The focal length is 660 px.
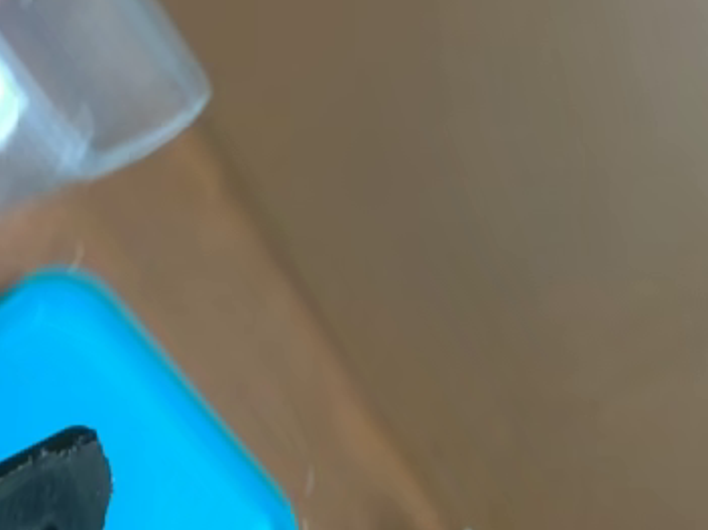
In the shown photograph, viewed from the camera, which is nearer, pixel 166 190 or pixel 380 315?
pixel 166 190

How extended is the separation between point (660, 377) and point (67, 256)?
1.906 feet

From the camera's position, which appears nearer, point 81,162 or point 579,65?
point 81,162

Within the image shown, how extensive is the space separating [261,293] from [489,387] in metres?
0.274

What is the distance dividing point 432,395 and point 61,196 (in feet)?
1.456

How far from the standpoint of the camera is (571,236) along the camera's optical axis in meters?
0.641

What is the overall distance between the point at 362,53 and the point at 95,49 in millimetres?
230

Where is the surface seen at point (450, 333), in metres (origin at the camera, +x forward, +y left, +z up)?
(0.718, -0.108, -0.075)

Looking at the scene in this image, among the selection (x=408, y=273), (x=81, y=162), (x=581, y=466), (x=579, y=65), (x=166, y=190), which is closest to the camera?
(x=81, y=162)

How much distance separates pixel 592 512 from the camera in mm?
775

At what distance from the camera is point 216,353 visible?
23.27 inches

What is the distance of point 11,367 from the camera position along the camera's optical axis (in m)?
0.417

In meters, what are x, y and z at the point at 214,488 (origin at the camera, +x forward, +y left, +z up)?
(0.515, 0.103, -0.168)

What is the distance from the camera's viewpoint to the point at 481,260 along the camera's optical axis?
0.675m

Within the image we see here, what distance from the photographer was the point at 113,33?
52.6cm

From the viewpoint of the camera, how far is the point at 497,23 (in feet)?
1.894

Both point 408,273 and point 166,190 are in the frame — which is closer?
point 166,190

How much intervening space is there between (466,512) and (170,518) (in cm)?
45.6

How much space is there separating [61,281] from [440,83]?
0.365m

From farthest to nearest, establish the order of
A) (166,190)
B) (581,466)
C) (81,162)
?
(581,466) → (166,190) → (81,162)

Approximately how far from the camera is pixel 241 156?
69.2 cm

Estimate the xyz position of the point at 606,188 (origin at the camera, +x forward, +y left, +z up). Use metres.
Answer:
(0.613, -0.245, 0.074)

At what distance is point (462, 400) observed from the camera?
0.751 m
